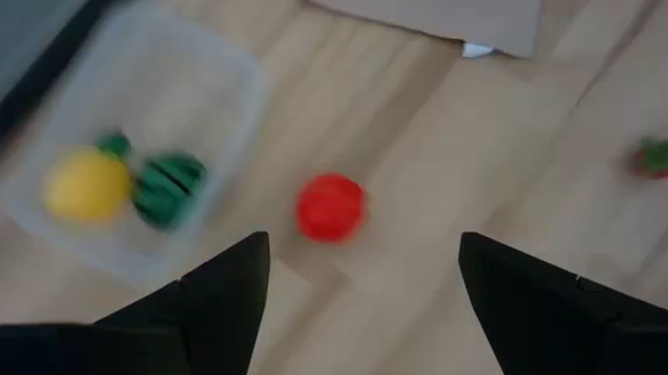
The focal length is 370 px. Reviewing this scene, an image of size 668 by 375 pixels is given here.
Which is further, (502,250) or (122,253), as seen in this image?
(122,253)

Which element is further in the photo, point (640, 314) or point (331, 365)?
point (331, 365)

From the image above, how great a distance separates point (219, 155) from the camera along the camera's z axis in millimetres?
321

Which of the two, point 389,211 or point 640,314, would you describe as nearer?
point 640,314

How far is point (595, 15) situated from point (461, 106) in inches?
6.41

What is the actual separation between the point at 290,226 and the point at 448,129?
0.167 m

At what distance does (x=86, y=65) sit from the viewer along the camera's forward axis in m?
0.317

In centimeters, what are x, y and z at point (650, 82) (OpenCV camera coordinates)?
(30.0, -9.9, 34.7)

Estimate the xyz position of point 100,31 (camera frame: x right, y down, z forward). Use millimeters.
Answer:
(-204, -137, 320)

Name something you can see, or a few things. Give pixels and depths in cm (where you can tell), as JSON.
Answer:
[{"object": "clear tupperware", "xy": [194, 94]}, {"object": "dark-green striped ball", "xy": [170, 189], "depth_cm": 27.2}, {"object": "tub", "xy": [137, 128], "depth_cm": 31.9}]

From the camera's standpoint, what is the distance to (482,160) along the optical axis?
33.3 cm

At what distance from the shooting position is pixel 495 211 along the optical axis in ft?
1.081

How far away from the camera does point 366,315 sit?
12.60 inches

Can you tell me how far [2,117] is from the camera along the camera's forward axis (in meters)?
0.311

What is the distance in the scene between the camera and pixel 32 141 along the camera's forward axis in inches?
12.37

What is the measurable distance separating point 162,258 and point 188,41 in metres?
0.190

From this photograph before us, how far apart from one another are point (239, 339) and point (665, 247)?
0.409 meters

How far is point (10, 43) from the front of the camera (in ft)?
1.027
